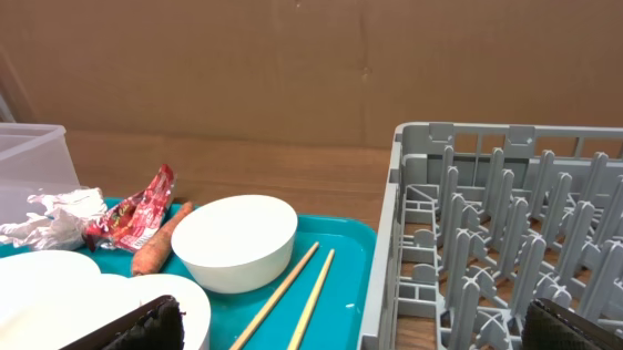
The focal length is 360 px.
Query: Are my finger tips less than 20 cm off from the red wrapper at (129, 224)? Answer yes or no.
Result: No.
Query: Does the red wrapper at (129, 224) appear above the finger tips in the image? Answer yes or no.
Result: Yes.
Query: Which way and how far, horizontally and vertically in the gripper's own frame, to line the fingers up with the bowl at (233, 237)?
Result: Left: 12.9 cm, down: 14.1 cm.
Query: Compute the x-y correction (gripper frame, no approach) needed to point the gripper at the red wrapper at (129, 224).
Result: Left: 26.1 cm, down: 14.4 cm.
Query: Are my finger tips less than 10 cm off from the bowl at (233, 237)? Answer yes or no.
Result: No.
